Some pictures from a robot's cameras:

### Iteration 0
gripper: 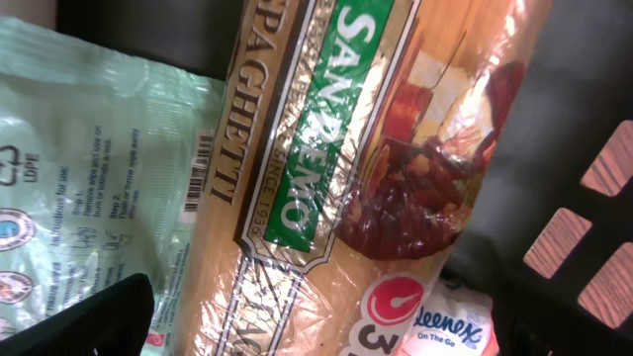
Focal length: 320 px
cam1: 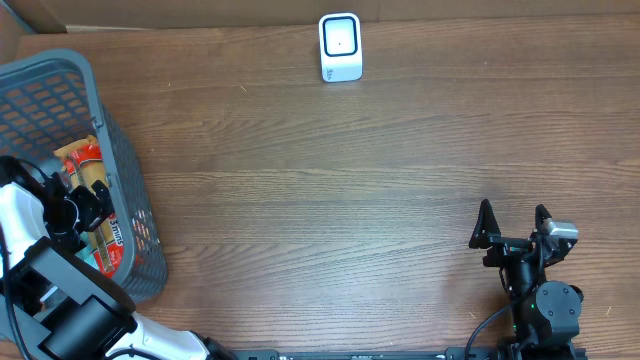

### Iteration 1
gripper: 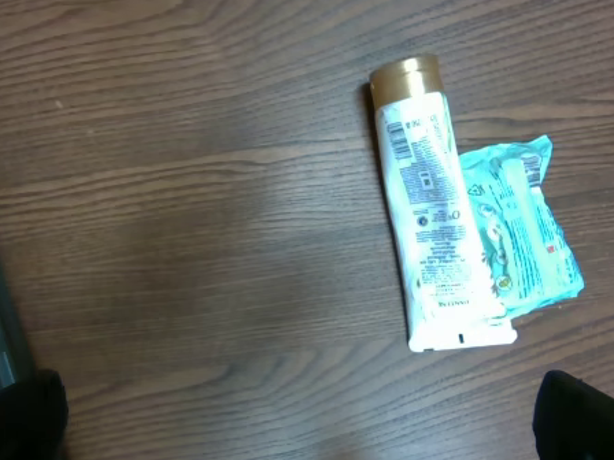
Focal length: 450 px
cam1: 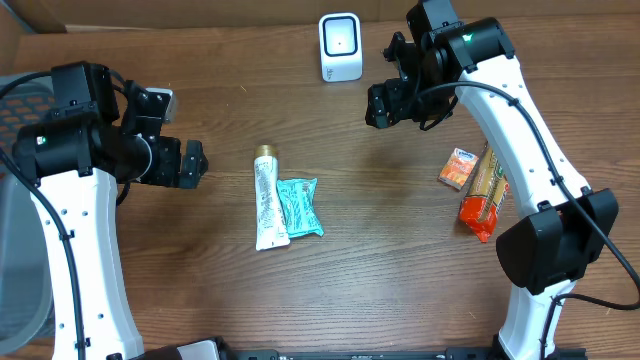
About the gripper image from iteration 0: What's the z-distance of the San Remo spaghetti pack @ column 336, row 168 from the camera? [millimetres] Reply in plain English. 82 millimetres, roughly.
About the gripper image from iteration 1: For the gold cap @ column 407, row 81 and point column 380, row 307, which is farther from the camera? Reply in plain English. Point column 380, row 307 is further.
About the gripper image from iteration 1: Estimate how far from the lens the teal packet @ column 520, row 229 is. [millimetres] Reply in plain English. Somewhere near 323 millimetres.
